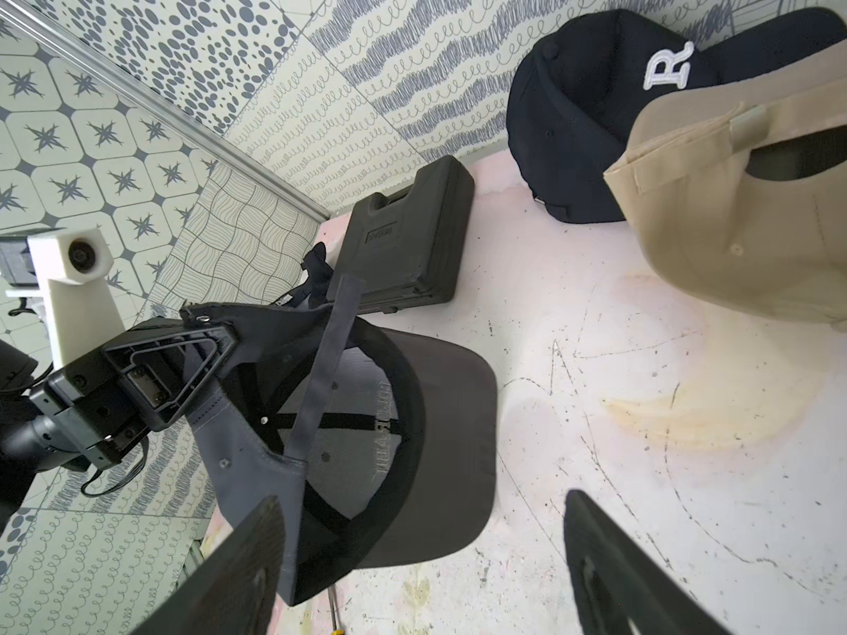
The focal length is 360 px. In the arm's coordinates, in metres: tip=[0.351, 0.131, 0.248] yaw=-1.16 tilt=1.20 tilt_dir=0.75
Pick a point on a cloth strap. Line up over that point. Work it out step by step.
Cloth strap: pixel (327, 357)
Spot straight below the gripper: (648, 555)
Error right in the picture ≈ -0.109 m
Error up in the picture ≈ 0.095 m
Picture right, in the arm's axes = (cos(yaw), sin(yaw)) = (cos(-1.16), sin(-1.16)) = (0.399, -0.917)
Picture up, in the arm's axes = (-sin(yaw), cos(yaw)) = (0.917, 0.399)
Move = error right × picture right + error up × picture up = -0.109 × (0.399, -0.917) + 0.095 × (0.917, 0.399) = (0.044, 0.138) m
Goal = tip + move = (0.351, 0.131) + (0.044, 0.138) = (0.395, 0.269) m
Distance to move = √(0.044² + 0.138²) = 0.145 m
Lined up before moving (within 0.02 m)? 0.145 ≥ 0.02, so no
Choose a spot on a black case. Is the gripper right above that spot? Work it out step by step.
Black case: pixel (410, 236)
Spot straight below the gripper: (648, 555)
Error right in the picture ≈ -0.160 m
Error up in the picture ≈ 0.332 m
Picture right, in the arm's axes = (cos(yaw), sin(yaw)) = (cos(-1.16), sin(-1.16)) = (0.399, -0.917)
Picture up, in the arm's axes = (-sin(yaw), cos(yaw)) = (0.917, 0.399)
Move = error right × picture right + error up × picture up = -0.160 × (0.399, -0.917) + 0.332 × (0.917, 0.399) = (0.241, 0.279) m
Goal = tip + move = (0.351, 0.131) + (0.241, 0.279) = (0.592, 0.410) m
Distance to move = √(0.241² + 0.279²) = 0.369 m
Lined up (within 0.02 m)? 0.369 ≥ 0.02, so no
